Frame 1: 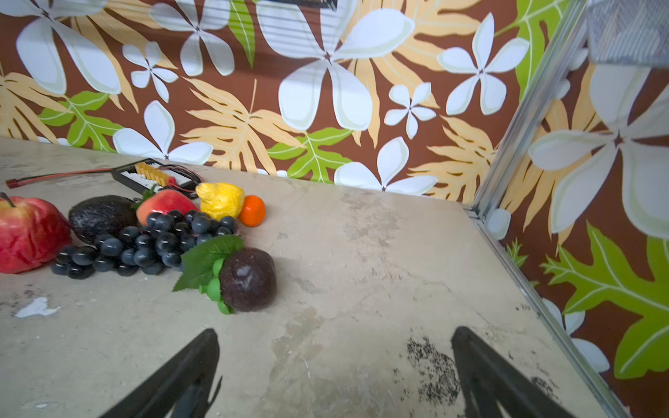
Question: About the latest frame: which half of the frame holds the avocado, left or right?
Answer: Left

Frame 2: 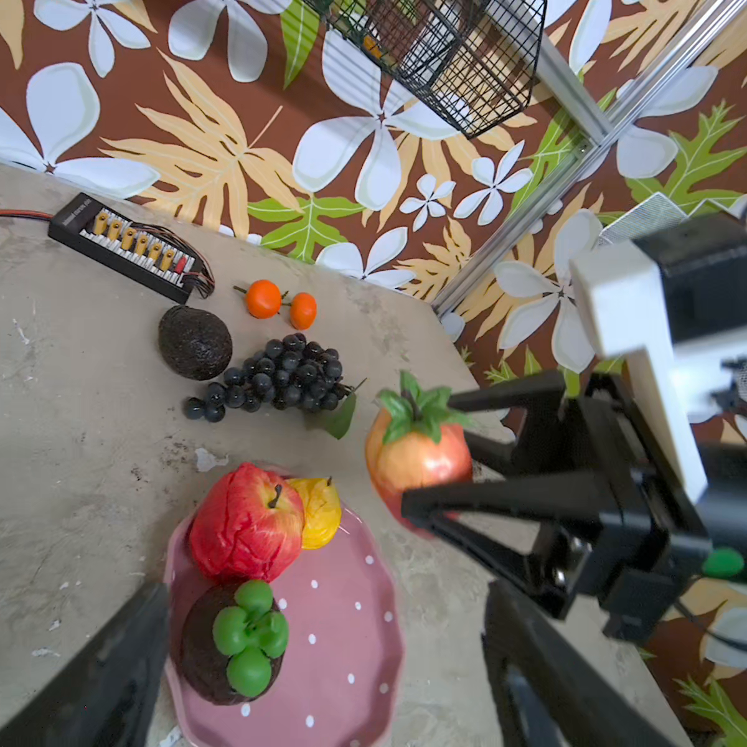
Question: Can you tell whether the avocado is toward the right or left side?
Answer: Left

